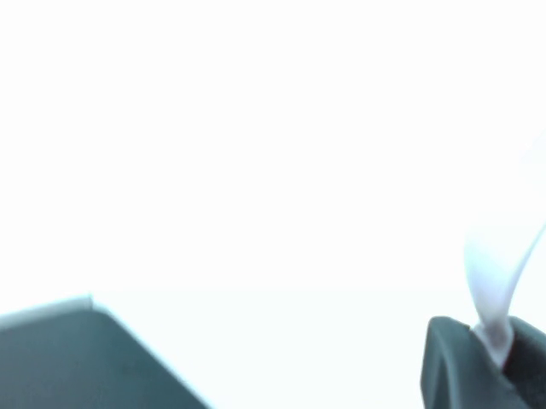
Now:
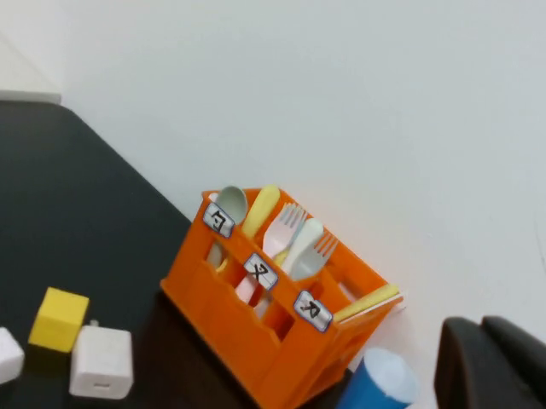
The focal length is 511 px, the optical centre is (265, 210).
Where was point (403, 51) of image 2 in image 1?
out of view
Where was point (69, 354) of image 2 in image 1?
out of view
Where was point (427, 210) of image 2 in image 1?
out of view
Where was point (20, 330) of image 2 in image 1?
out of view
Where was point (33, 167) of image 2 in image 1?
out of view
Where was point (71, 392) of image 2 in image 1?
out of view
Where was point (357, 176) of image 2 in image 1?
out of view
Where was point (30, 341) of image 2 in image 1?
out of view
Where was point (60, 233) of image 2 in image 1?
out of view
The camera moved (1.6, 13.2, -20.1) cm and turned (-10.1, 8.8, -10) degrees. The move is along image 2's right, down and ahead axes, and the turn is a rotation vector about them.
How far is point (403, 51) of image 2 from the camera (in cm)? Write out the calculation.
Match in image 1: out of view, so can't triangulate
Estimated depth: about 53.7 cm
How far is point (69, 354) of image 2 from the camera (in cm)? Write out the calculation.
Match in image 1: out of view, so can't triangulate
Estimated depth: about 42.4 cm
